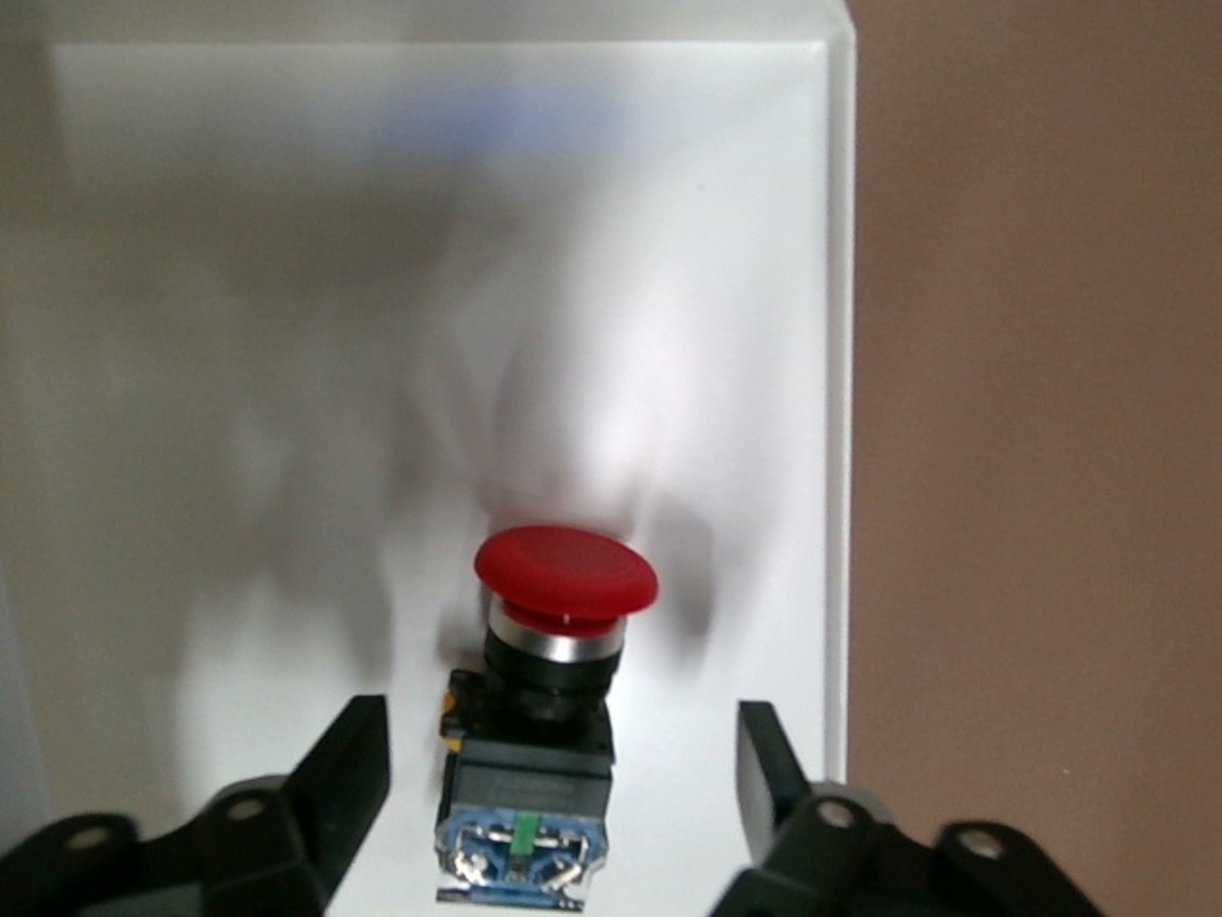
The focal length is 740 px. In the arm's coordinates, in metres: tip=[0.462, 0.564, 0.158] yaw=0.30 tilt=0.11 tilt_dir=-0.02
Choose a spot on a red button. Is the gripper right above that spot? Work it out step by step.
Red button: pixel (566, 574)
Going straight down, the gripper lands at: (567, 730)
Gap right in the picture ≈ 0.000 m
Gap up in the picture ≈ 0.039 m
Picture right, in the arm's axes = (cos(yaw), sin(yaw)) = (cos(0.30), sin(0.30)) = (0.955, 0.296)
Picture up, in the arm's axes = (-sin(yaw), cos(yaw)) = (-0.296, 0.955)
Move = gap right * picture right + gap up * picture up = 0.000 * (0.955, 0.296) + 0.039 * (-0.296, 0.955) = (-0.012, 0.037) m
New position = tip + move = (0.462, 0.564) + (-0.012, 0.037) = (0.450, 0.601) m
Distance to move = sqrt((-0.012)^2 + 0.037^2) = 0.039 m
Lined up (within 0.02 m)? 0.039 >= 0.02, so no
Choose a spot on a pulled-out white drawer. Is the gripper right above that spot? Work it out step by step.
Pulled-out white drawer: pixel (285, 285)
Going straight down, the gripper lands at: (567, 730)
Gap right in the picture ≈ -0.059 m
Gap up in the picture ≈ 0.098 m
Picture right, in the arm's axes = (cos(yaw), sin(yaw)) = (cos(0.30), sin(0.30)) = (0.955, 0.296)
Picture up, in the arm's axes = (-sin(yaw), cos(yaw)) = (-0.296, 0.955)
Move = gap right * picture right + gap up * picture up = -0.059 * (0.955, 0.296) + 0.098 * (-0.296, 0.955) = (-0.085, 0.076) m
New position = tip + move = (0.462, 0.564) + (-0.085, 0.076) = (0.377, 0.640) m
Distance to move = sqrt((-0.085)^2 + 0.076^2) = 0.114 m
Lined up (within 0.02 m)? 0.114 >= 0.02, so no
